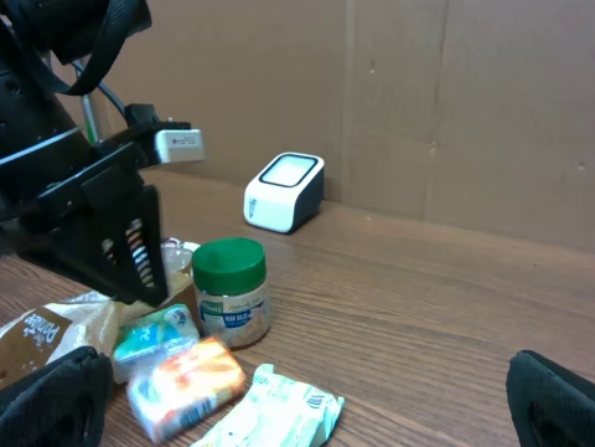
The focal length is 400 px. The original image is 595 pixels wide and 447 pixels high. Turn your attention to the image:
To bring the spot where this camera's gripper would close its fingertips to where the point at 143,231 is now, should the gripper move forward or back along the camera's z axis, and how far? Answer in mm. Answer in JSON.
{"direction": "forward", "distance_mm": 172}

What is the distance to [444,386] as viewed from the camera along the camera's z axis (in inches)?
12.89

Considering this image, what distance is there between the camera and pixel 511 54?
489mm

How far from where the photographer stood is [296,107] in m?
0.684

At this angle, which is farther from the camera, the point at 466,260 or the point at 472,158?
the point at 472,158

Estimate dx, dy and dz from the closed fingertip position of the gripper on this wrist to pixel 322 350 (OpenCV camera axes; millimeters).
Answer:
(20, 83, 276)

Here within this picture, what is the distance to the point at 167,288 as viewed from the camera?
286 millimetres

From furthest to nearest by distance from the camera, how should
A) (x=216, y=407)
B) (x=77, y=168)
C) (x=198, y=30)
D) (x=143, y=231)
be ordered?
(x=198, y=30)
(x=216, y=407)
(x=143, y=231)
(x=77, y=168)

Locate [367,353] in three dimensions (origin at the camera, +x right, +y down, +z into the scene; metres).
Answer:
(0.065, 0.118, 0.365)

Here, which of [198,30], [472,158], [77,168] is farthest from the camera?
[198,30]

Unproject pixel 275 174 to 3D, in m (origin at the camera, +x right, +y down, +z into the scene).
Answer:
(-0.032, -0.075, 0.617)

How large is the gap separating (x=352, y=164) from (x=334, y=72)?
0.484 feet

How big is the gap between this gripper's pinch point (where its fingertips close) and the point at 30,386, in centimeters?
5.7

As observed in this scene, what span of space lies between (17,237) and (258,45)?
546 mm

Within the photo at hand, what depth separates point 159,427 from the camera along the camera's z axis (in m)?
0.286

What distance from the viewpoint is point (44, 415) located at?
0.073m

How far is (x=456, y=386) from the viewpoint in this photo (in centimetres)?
32.7

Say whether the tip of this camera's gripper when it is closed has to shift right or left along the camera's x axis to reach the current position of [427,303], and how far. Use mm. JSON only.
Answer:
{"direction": "right", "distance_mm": 137}

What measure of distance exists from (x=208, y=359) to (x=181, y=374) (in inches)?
0.92

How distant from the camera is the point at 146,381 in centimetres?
31.0

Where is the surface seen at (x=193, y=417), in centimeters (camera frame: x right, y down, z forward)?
(-7.6, 14.3, 29.9)

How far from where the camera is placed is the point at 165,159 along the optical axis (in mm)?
287

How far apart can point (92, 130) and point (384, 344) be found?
38.60 inches

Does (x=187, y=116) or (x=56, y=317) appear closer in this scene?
(x=56, y=317)

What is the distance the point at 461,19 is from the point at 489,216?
272 mm

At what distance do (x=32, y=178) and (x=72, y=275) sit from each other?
65 millimetres

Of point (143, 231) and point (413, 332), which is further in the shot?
point (413, 332)
